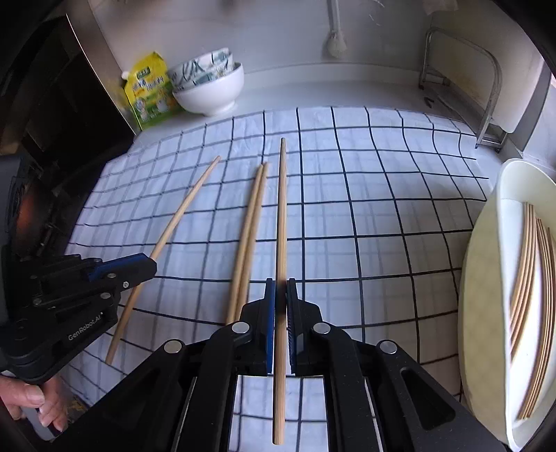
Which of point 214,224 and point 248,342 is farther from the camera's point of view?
point 214,224

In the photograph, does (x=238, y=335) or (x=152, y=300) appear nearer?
(x=238, y=335)

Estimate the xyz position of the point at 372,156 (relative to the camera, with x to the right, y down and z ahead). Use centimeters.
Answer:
(11.0, -9.6, 22.4)

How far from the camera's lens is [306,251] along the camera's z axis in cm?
18.4

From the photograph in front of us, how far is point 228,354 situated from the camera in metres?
0.063

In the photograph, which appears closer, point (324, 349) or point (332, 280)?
point (324, 349)

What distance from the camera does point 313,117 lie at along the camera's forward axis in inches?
9.80

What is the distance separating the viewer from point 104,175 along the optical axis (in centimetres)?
32.0

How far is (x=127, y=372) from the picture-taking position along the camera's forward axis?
149 mm

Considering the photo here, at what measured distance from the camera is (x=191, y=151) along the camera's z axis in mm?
284

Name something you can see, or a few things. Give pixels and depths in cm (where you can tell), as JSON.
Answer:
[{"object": "pale tray", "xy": [487, 278]}, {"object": "cloth", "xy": [382, 226], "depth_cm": 18.2}]

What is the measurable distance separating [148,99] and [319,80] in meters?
0.382

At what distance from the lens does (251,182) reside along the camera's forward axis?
23.4 cm

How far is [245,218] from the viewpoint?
0.691 ft

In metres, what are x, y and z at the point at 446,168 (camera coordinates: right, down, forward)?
(0.212, -0.086, 0.198)

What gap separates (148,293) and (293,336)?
0.603ft

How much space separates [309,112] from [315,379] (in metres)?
0.296

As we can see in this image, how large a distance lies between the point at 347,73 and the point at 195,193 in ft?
1.261
